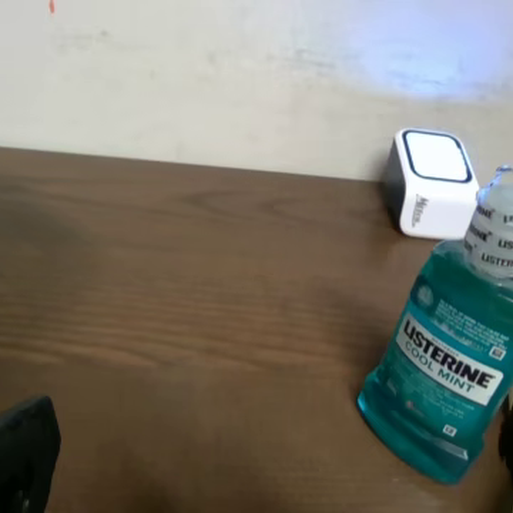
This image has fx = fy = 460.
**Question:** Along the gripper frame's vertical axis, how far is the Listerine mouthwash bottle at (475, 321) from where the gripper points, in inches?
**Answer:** Down 2.0 inches

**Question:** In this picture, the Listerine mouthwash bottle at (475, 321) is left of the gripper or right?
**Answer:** Right

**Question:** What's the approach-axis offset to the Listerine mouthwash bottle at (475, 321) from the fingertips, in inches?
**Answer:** ~4.4 inches

